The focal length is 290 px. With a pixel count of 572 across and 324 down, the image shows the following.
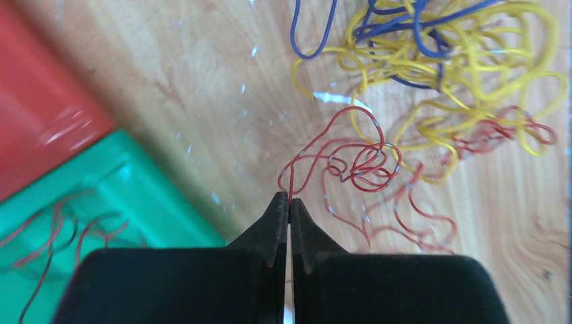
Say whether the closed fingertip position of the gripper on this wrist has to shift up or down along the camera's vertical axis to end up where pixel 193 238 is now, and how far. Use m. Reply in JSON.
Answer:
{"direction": "down", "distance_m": 0.025}

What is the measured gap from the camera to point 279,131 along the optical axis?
17.3 centimetres

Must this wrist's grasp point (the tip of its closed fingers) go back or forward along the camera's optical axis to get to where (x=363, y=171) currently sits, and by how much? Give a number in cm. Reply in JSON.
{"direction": "forward", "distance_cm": 3.0}

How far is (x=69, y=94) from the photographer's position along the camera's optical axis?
0.141m

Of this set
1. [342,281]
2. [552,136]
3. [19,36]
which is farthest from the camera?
[552,136]

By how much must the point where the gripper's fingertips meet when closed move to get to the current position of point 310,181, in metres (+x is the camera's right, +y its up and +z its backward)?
(0.013, 0.008, -0.037)

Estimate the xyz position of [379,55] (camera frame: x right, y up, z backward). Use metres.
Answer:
(0.043, 0.053, -0.142)

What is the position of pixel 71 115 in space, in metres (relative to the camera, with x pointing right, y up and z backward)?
(-0.106, 0.024, -0.139)

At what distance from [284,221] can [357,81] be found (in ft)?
0.297

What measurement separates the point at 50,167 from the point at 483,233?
25.1cm

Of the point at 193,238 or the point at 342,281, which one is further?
the point at 193,238

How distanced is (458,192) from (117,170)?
0.198 meters

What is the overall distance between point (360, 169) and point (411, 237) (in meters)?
0.065

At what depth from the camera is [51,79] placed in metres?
0.138

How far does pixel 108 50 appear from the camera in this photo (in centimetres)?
16.2

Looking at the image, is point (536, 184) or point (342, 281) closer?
point (342, 281)

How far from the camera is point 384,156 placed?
0.570ft

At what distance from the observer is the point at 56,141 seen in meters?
0.135

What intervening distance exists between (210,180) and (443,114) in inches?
5.78

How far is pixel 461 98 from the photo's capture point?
154 mm

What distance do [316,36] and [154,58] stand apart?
0.296 feet

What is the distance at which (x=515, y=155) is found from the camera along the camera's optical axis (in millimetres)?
165

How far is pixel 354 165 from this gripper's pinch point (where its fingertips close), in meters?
0.052

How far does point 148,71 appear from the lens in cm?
16.5

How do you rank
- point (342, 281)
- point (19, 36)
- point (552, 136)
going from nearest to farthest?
point (342, 281), point (19, 36), point (552, 136)

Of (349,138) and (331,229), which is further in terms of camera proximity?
(331,229)

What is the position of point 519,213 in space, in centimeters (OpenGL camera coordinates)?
(14.5, -3.1, -18.2)
